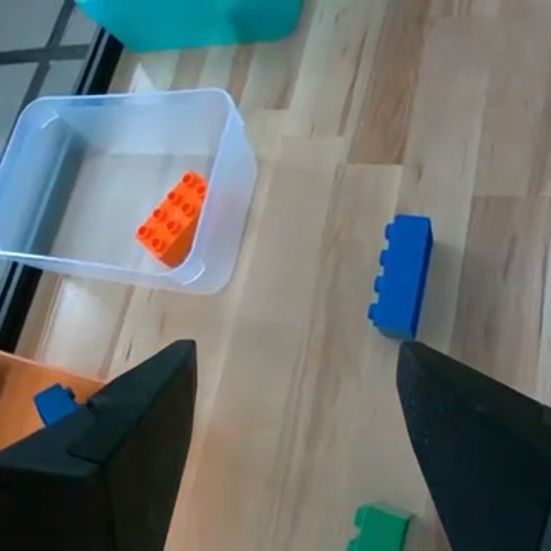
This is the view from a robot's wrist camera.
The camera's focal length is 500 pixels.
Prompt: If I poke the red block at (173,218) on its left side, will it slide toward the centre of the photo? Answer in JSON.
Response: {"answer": "yes"}

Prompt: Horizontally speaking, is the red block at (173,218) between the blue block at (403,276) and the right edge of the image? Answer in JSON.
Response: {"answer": "no"}

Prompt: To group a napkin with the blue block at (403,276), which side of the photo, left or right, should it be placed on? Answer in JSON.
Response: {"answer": "right"}

